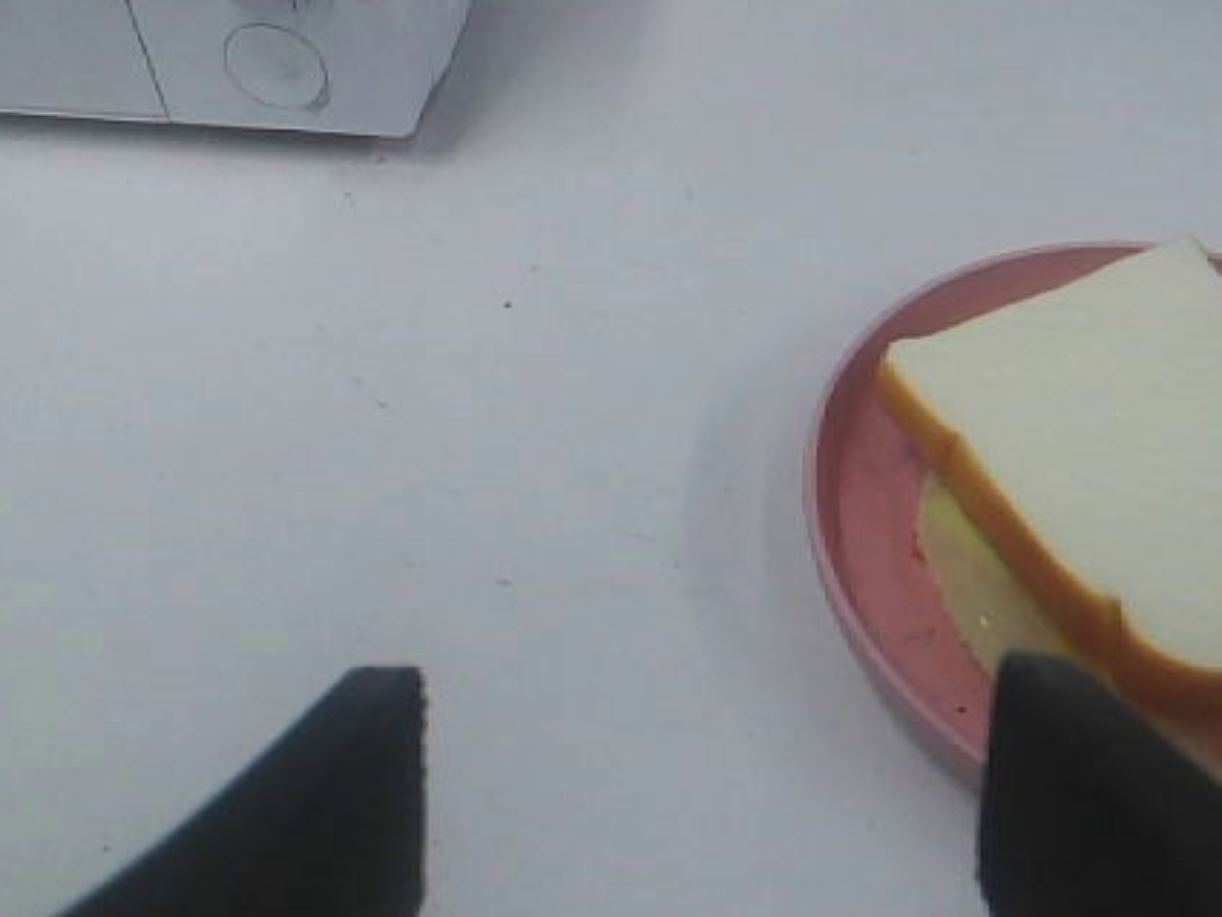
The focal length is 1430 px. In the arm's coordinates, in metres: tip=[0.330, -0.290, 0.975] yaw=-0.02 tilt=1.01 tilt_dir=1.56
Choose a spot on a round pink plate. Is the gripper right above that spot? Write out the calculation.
Round pink plate: pixel (864, 490)
Going straight down, the gripper lands: below the image
Offset right in the image ~ 0.052 m
Offset up in the image ~ 0.182 m
Image right, in the arm's axes = (cos(yaw), sin(yaw)) = (cos(-0.02), sin(-0.02)) = (1.000, -0.020)
Image up, in the arm's axes = (-sin(yaw), cos(yaw)) = (0.020, 1.000)
Move = offset right * image right + offset up * image up = 0.052 * (1.000, -0.020) + 0.182 * (0.020, 1.000) = (0.056, 0.181) m
Goal = tip + move = (0.330, -0.290) + (0.056, 0.181) = (0.386, -0.109) m
Distance to move = sqrt(0.056**2 + 0.181**2) = 0.189 m
Lined up (within 0.02 m)? 0.189 >= 0.02, so no
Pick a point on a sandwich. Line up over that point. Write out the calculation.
Sandwich: pixel (1165, 490)
Going straight down, the gripper lands: below the image
Offset right in the image ~ 0.121 m
Offset up in the image ~ 0.151 m
Image right, in the arm's axes = (cos(yaw), sin(yaw)) = (cos(-0.02), sin(-0.02)) = (1.000, -0.020)
Image up, in the arm's axes = (-sin(yaw), cos(yaw)) = (0.020, 1.000)
Move = offset right * image right + offset up * image up = 0.121 * (1.000, -0.020) + 0.151 * (0.020, 1.000) = (0.124, 0.149) m
Goal = tip + move = (0.330, -0.290) + (0.124, 0.149) = (0.454, -0.141) m
Distance to move = sqrt(0.124**2 + 0.149**2) = 0.194 m
Lined up already (within 0.02 m)? 0.194 >= 0.02, so no
